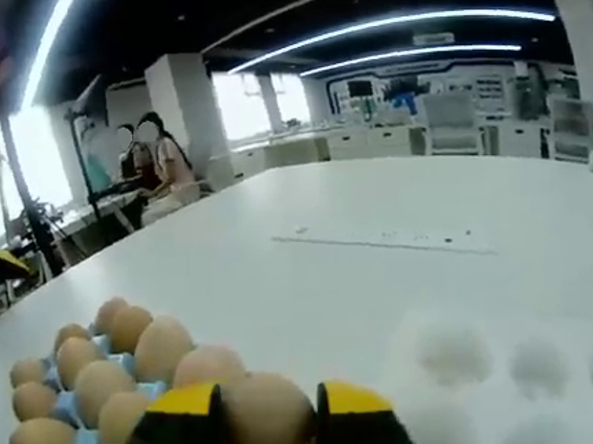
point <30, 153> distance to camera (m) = 2.7
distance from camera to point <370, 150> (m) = 2.4
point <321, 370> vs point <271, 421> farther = point <321, 370>
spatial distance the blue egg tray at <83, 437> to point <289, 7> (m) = 4.3
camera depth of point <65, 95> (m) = 3.1
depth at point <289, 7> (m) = 3.2
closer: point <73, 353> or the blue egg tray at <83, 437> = blue egg tray at <83, 437>
